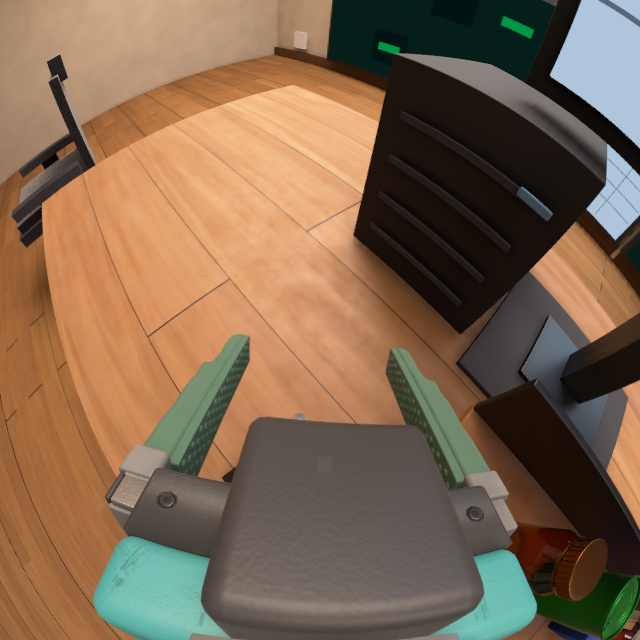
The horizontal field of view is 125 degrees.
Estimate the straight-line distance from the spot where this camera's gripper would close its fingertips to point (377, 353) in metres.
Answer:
0.204

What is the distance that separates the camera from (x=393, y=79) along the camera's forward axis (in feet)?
0.697

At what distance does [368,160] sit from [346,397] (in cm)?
47.9

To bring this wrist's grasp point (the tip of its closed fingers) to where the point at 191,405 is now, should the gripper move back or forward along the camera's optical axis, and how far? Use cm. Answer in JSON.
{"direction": "back", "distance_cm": 7.3}

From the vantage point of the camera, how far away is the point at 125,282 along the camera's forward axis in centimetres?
37.7

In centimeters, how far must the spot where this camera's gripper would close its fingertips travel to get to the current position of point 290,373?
17.9

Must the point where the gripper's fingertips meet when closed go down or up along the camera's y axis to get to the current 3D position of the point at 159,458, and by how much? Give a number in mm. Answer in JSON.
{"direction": "down", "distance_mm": 18}

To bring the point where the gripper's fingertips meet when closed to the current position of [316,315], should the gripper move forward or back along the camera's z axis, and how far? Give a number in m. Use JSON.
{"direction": "forward", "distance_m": 0.207}

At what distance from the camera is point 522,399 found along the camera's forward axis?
162mm

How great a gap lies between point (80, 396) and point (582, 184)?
1.937 ft

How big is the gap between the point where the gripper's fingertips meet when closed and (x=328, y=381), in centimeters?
17.8

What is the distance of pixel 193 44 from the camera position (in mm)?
2340

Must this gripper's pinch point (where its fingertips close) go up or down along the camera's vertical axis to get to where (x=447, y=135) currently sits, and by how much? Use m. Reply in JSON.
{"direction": "up", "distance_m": 0.192}

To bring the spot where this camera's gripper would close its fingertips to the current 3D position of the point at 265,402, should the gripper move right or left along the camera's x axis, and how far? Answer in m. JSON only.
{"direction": "left", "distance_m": 0.062}

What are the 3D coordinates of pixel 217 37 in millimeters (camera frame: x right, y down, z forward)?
(-1383, -3813, 2445)

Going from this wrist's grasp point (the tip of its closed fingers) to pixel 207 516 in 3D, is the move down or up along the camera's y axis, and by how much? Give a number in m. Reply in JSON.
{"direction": "down", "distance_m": 0.019}

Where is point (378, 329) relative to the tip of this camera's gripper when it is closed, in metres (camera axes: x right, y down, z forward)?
(0.076, -0.008, 0.204)

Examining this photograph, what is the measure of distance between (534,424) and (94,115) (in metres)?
4.463

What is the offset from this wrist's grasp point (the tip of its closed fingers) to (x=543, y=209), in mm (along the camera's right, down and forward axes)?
(180, -109, 8)

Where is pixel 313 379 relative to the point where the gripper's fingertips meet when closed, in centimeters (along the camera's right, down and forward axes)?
(-0.7, 4.9, 17.0)
